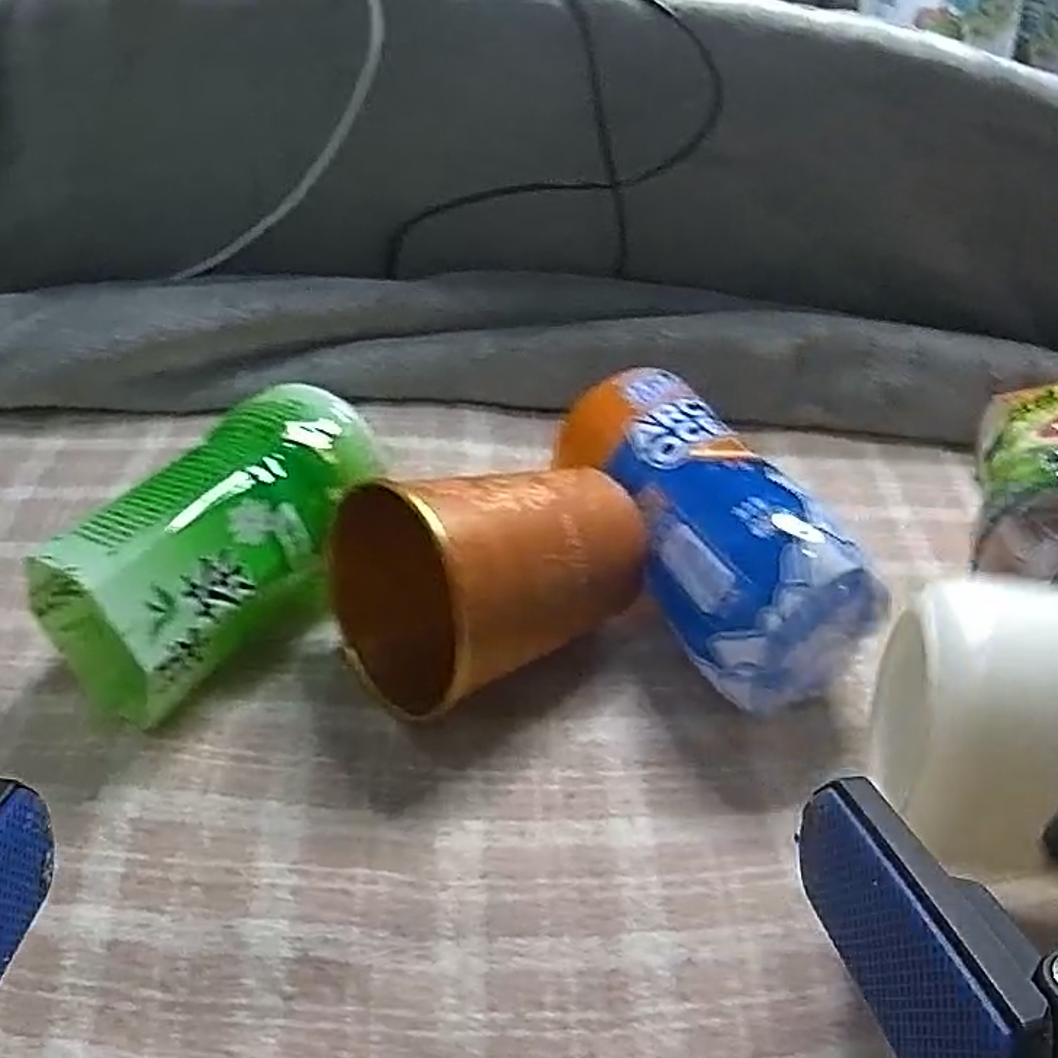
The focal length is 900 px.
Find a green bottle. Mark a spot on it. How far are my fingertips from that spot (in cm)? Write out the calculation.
Where the fingertips would meet: at (430, 758), depth ≈ 13.1 cm
Green bottle: at (208, 553), depth ≈ 25.0 cm
Forward = object depth - fingertip depth = 25.0 - 13.1 = 11.9 cm
Right of the fingertips ≈ -6.3 cm
Down from the fingertips ≈ -2.7 cm
Total distance = sqrt(forward^2 + right^2 + down^2) = sqrt(11.9^2 + (-6.3)^2 + (-2.7)^2) = 13.7 cm
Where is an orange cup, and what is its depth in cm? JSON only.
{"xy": [457, 579], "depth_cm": 23.1}
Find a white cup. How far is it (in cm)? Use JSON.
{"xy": [1022, 698], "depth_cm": 15.5}
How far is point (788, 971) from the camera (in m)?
0.20
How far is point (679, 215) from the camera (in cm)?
40.1
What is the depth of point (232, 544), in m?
0.26
